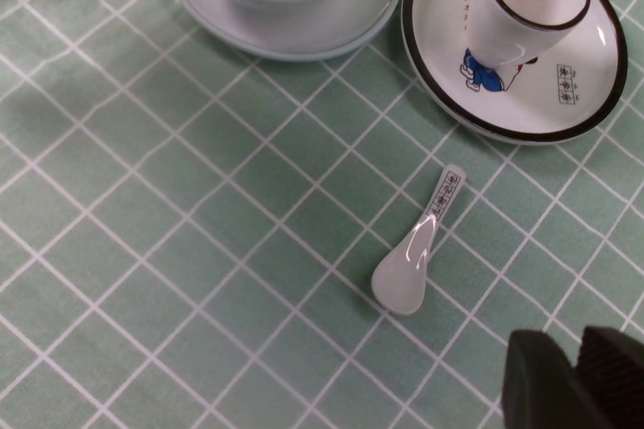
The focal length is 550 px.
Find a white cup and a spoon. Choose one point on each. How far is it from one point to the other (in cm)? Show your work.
White cup: at (517, 28), depth ≈ 37.4 cm
Spoon: at (399, 276), depth ≈ 36.9 cm
Offset in the image plane ≈ 18.6 cm
Depth offset = 37.4 - 36.9 = 0.5 cm
Straight-line distance = √(offset in the image plane² + depth offset²) = √(18.6² + 0.5²) = 18.6 cm
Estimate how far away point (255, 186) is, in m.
0.384
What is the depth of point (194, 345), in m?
0.347
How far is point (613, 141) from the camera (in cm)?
45.7
